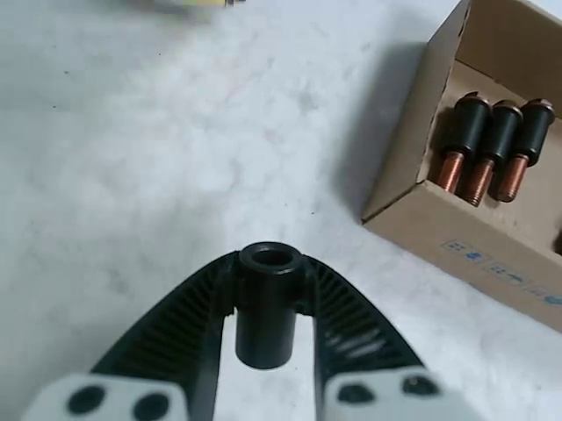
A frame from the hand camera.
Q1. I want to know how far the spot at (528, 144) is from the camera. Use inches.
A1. 8.4 in.

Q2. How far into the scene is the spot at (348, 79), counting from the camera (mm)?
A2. 225 mm.

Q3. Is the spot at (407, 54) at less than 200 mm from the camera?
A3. No.

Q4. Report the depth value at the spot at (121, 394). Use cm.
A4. 7.4 cm.

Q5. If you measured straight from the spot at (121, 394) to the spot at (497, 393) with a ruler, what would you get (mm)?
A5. 169 mm.

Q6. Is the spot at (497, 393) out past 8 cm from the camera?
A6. Yes.

